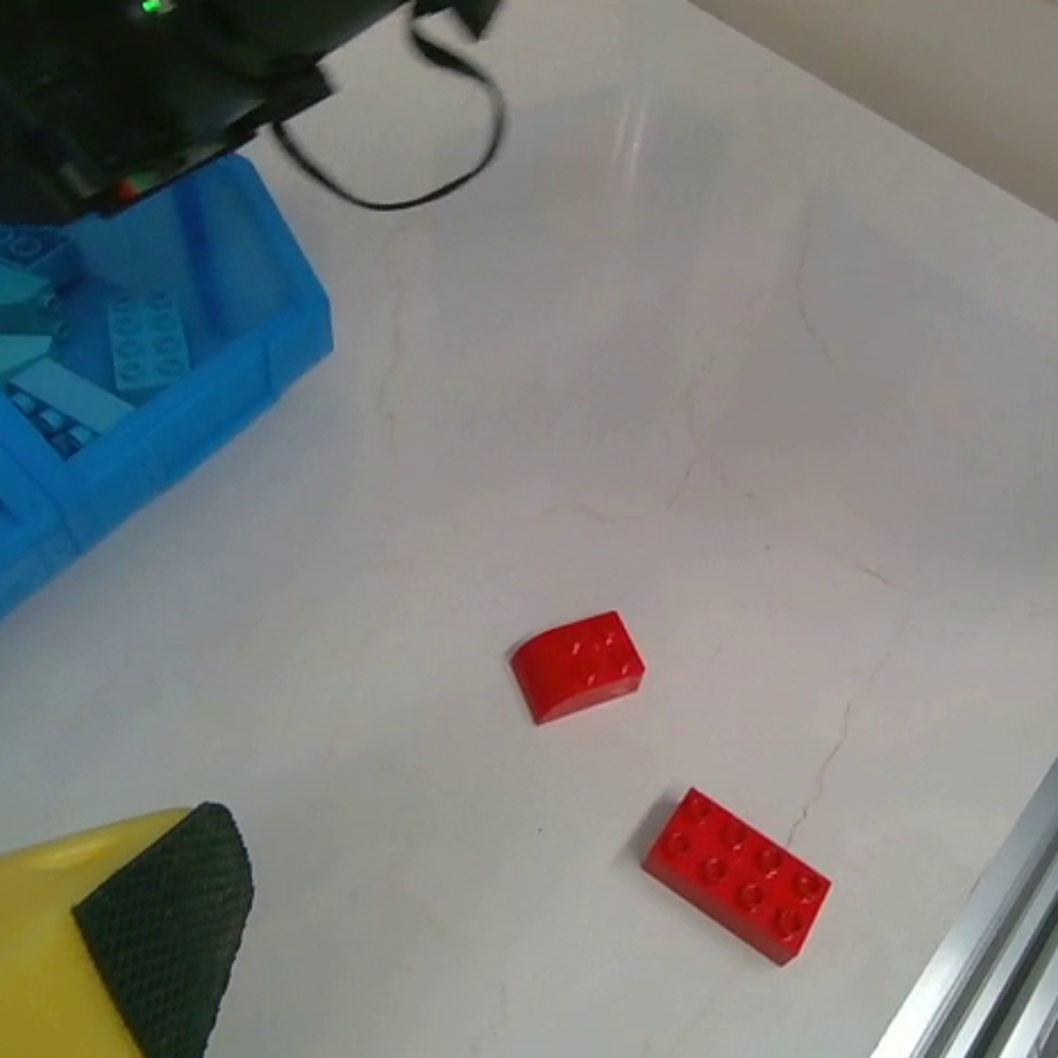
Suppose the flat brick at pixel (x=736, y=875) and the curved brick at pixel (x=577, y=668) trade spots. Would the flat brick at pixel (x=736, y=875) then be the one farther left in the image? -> yes
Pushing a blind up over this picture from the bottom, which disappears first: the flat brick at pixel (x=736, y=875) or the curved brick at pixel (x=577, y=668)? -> the flat brick
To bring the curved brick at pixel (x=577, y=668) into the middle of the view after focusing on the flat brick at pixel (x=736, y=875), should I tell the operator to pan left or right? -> left
